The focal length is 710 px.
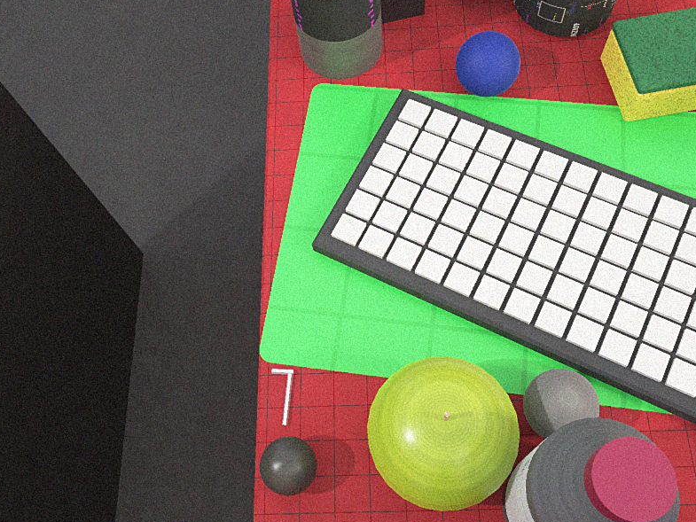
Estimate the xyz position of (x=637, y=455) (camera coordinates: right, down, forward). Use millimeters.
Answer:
(107, 71, 261)

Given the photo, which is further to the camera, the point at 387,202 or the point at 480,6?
the point at 480,6

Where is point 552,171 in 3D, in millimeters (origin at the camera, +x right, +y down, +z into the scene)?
(128, -56, 445)

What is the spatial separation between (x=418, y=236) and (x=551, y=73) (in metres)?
0.16

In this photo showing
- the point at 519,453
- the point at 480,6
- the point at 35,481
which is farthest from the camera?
the point at 35,481

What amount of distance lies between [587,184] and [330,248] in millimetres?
164

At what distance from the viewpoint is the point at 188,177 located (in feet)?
4.05

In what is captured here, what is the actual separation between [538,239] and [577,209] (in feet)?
0.10

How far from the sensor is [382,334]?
42.9cm

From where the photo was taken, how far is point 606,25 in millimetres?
509

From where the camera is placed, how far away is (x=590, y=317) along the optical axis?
16.12 inches

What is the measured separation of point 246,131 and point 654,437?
992 mm

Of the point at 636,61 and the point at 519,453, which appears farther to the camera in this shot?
the point at 636,61

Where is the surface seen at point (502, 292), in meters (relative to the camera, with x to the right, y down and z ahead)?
(0.090, 0.018, 0.416)

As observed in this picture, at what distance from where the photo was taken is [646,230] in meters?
0.43

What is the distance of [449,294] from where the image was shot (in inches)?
16.58

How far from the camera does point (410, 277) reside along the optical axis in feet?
1.40

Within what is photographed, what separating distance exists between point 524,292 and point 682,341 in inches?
3.53

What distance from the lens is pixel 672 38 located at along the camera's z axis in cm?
45.5

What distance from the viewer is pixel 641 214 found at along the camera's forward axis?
1.418 ft

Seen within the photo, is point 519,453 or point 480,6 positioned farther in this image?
point 480,6

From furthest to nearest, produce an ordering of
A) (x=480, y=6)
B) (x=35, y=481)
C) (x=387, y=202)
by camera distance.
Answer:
1. (x=35, y=481)
2. (x=480, y=6)
3. (x=387, y=202)

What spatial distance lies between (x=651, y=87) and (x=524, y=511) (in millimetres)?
275
